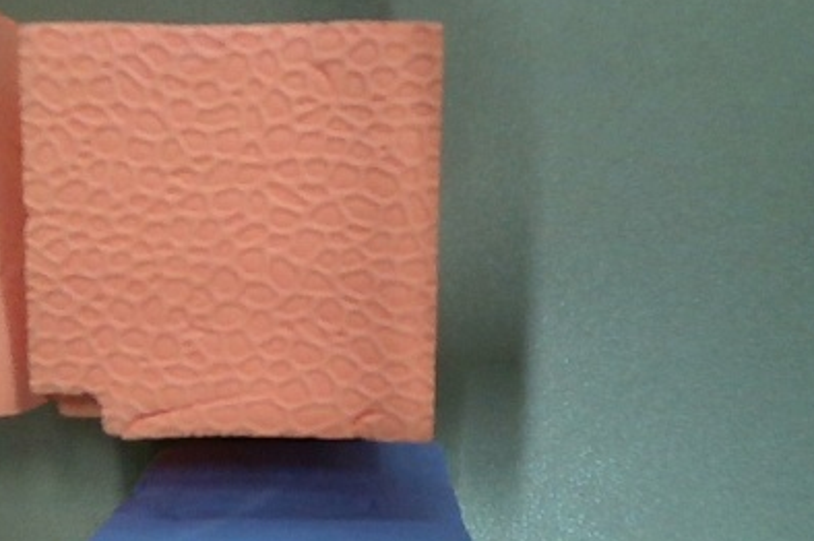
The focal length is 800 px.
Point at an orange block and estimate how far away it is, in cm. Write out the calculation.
Position in the image: (232, 180)
Edge pixels: (27, 231), (436, 231)
Size in pixels = 436 - 27 = 409 px
True size ≈ 5.8 cm
Distance = focal length × true size / size in pixels = 800 × 5.8 / 409 = 11.3 cm
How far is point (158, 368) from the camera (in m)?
0.114
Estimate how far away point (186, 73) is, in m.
0.111
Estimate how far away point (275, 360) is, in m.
0.113
